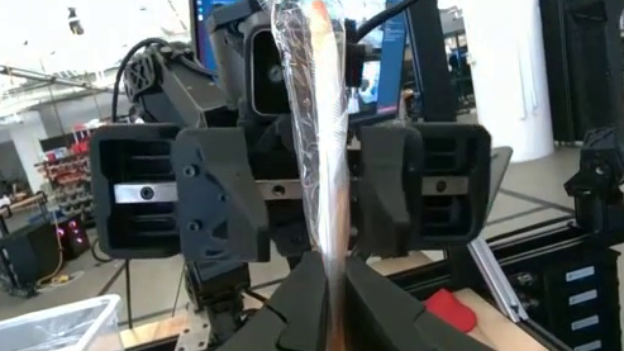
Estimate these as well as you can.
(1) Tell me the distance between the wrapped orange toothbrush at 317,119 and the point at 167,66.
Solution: approximately 35.5 cm
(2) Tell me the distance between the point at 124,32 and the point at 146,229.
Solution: approximately 541.8 cm
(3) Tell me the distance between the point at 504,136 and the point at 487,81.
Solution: approximately 51.0 cm
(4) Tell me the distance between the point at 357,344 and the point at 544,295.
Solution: approximately 65.7 cm
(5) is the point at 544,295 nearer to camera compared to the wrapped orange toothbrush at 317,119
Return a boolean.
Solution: false
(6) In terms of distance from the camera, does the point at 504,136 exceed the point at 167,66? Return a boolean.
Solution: true
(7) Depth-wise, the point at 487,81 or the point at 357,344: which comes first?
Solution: the point at 357,344
